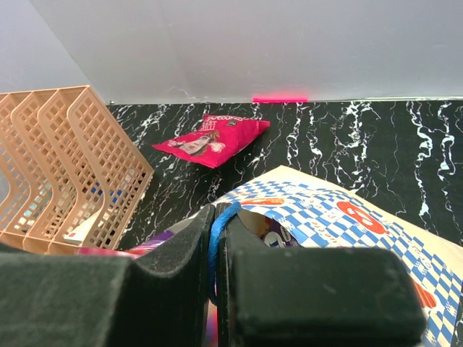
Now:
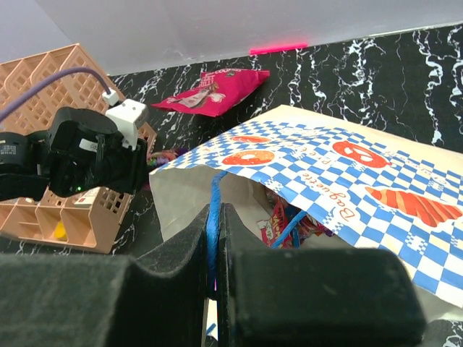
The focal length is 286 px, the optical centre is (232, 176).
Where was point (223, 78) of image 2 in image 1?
[225, 126]
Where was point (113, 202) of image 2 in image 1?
[103, 239]
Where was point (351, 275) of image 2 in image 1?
on the gripper
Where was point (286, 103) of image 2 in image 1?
[283, 157]
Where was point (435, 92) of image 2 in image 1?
[424, 164]
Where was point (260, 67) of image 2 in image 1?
[261, 116]
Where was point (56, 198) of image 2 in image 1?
[46, 227]
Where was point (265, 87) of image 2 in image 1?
[265, 137]
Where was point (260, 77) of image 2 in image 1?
[260, 127]
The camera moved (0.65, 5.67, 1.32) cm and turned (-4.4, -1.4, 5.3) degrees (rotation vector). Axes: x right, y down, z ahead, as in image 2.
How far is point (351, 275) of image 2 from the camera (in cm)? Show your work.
Match in image 1: it moves with the camera, so can't triangulate
Estimated depth ≈ 3.3 cm
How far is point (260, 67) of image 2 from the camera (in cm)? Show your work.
Match in image 1: (261, 116)
Lens distortion: small
Without the rotation = (261, 116) rotated by (4.4, 1.4, -5.3) degrees = (262, 90)
Parallax in y = 90 − 67 = 23 px
Pixels from centre = 90 − 176 = -86 px
Depth = (focal length × move down − pixels from centre × move ahead) ÷ parallax = (286 × 5.67 − (-86) × 1.32) ÷ 23 = (1621.62 − (-113.52)) ÷ 23 = 1735.14 ÷ 23 = 75.4 cm
